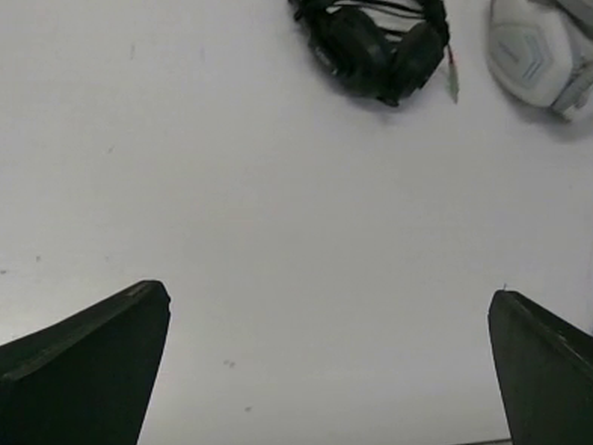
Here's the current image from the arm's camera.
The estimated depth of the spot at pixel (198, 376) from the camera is 49 centimetres.
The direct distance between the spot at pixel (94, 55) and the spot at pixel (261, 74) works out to 15 centimetres.
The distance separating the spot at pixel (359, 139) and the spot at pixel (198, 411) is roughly 30 centimetres.
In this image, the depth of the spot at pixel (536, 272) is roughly 61 centimetres.
